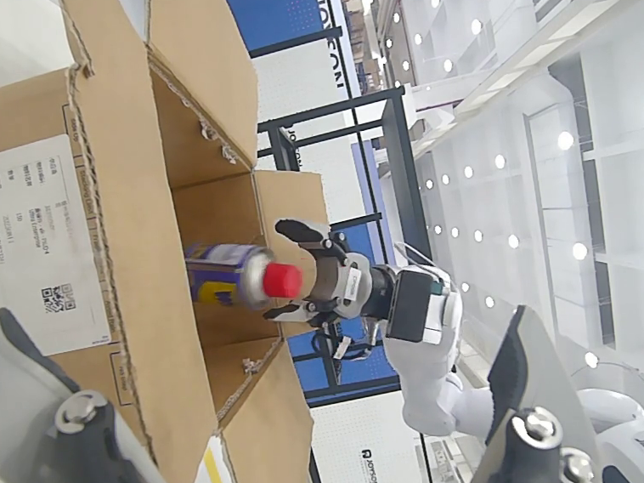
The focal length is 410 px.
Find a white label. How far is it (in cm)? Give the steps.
Position in the image: (30, 225)
Endpoints: (13, 148), (57, 353)
Span in the image = sqrt((57 - 13)^2 + (353 - 148)^2) = 210 px
True span ≈ 12.7 cm
Depth = focal length * true span / span in the image = 410 * 12.7 / 210 = 24.8 cm
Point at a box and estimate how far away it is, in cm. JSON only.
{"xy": [71, 188], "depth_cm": 24.0}
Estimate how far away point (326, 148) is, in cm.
310.8
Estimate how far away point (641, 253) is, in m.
4.337
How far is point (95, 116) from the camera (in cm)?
12.6
